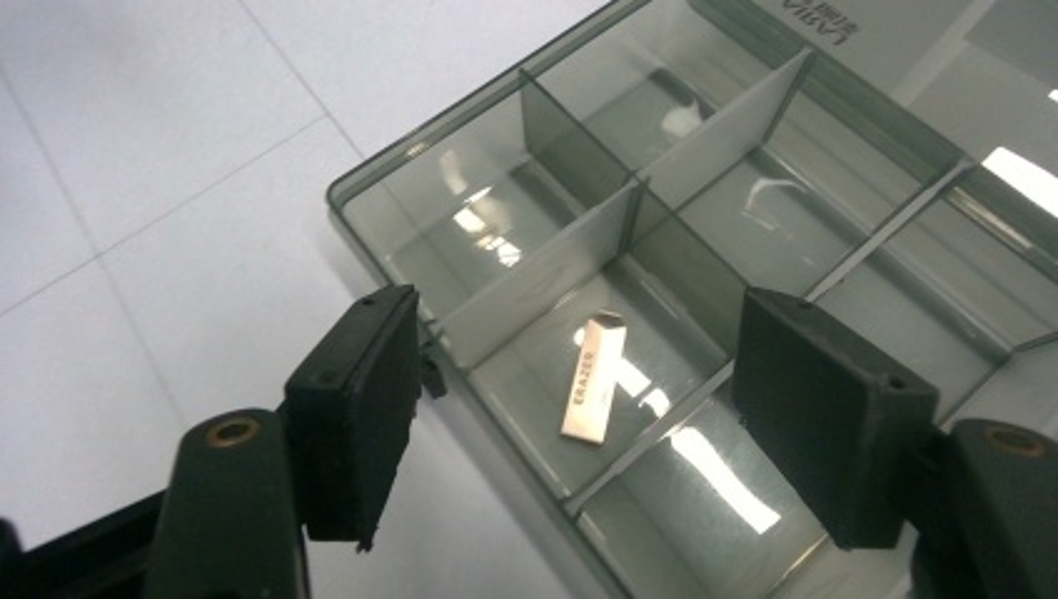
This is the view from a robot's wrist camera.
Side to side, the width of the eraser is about 1.2 centimetres.
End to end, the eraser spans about 3.7 centimetres.
